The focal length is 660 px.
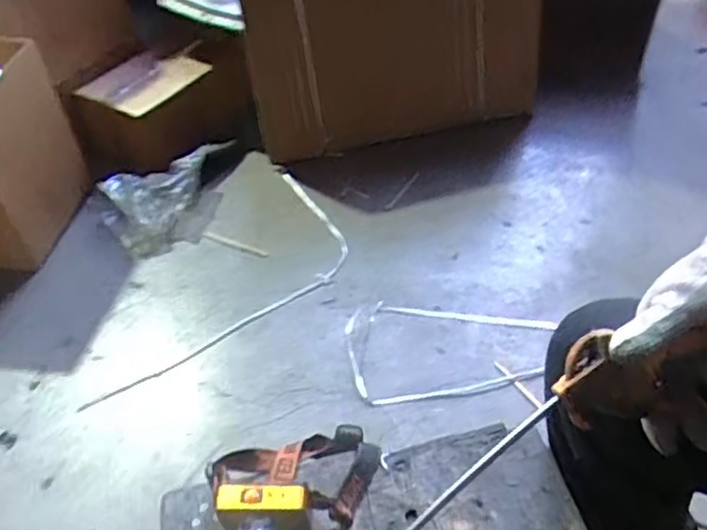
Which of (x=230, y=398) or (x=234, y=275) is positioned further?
(x=234, y=275)

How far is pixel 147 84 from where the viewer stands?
43.72 inches

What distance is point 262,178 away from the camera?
1.231 metres

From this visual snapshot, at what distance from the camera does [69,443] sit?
96.9cm

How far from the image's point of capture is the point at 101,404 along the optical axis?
99.4cm

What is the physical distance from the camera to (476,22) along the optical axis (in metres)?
1.101

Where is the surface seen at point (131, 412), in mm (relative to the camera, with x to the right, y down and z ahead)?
(-331, 221, 983)

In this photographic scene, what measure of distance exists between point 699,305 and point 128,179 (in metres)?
0.995

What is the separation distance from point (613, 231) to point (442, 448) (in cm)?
67.8

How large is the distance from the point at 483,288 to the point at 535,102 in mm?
408

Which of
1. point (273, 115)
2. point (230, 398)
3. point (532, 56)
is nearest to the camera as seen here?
point (230, 398)

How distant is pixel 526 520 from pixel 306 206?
0.778 metres

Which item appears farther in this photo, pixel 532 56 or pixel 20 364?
pixel 532 56

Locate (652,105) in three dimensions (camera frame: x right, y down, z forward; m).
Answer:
(0.582, -0.310, 1.284)

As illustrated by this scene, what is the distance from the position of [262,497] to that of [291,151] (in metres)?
0.819

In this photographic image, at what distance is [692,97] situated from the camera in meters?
1.301

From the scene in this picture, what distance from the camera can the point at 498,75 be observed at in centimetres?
117.2

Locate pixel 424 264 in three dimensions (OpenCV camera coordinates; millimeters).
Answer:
(118, -1, 1089)

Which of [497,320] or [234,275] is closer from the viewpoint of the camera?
[497,320]

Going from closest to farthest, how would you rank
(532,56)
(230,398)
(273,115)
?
1. (230,398)
2. (273,115)
3. (532,56)

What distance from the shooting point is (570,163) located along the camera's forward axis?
1203mm

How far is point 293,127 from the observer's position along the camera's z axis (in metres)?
1.207

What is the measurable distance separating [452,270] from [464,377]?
18.8 centimetres
